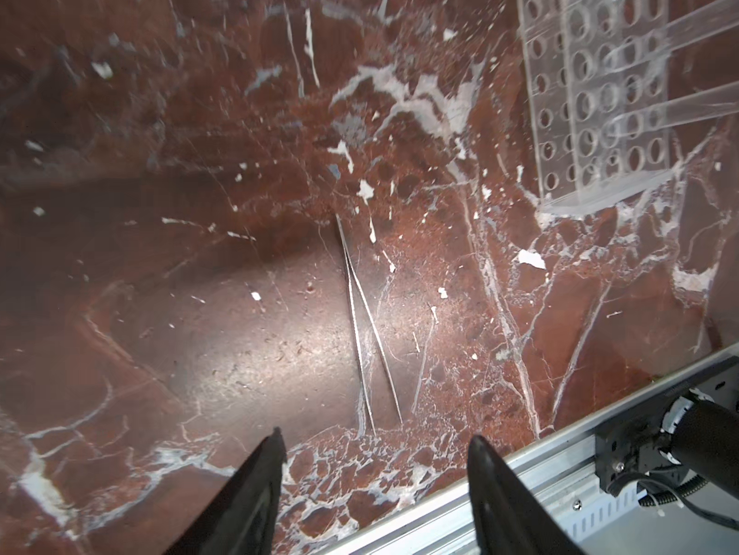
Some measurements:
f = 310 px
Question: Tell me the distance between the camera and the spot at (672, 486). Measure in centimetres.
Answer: 33.3 cm

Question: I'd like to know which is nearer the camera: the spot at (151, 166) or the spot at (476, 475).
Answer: the spot at (476, 475)

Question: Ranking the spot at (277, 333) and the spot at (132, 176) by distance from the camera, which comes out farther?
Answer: the spot at (277, 333)

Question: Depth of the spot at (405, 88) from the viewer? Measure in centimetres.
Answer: 17.5 cm

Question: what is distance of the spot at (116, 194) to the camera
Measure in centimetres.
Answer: 14.7 cm

